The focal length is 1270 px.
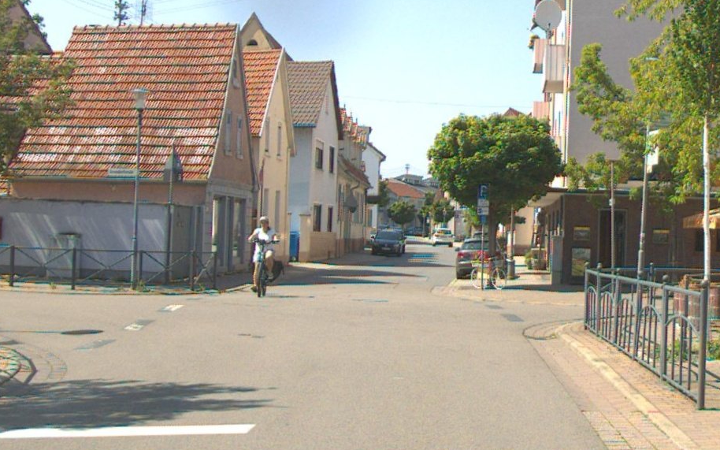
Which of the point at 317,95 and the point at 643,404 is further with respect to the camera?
the point at 317,95

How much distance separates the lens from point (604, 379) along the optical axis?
1323cm

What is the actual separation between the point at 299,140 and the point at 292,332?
126 feet

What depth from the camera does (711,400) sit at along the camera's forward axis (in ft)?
35.3

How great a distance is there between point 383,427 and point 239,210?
34300 millimetres

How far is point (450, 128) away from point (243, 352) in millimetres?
22232

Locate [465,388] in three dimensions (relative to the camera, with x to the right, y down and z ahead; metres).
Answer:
(1.02, 1.51, 12.35)

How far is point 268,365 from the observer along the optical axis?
15237 mm

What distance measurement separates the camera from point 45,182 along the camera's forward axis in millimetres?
39942

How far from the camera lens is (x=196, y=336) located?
1958 cm

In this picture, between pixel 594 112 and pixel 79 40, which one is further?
pixel 79 40

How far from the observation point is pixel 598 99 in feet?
113

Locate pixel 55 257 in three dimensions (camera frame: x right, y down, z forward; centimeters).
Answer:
(-793, 80, 3464)

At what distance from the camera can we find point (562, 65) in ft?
134

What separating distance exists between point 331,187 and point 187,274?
2799 centimetres

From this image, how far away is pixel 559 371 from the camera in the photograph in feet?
45.5

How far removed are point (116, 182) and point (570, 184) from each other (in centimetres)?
1389

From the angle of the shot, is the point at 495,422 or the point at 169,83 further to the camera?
the point at 169,83

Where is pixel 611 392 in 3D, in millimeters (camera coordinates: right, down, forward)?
(2416, 1535, 12074)

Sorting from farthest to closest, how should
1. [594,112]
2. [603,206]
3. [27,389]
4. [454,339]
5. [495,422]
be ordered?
[603,206] → [594,112] → [454,339] → [27,389] → [495,422]

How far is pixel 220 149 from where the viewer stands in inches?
1553

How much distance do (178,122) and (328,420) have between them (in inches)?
1195

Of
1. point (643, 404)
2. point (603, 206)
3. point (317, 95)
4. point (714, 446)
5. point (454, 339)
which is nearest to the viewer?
point (714, 446)
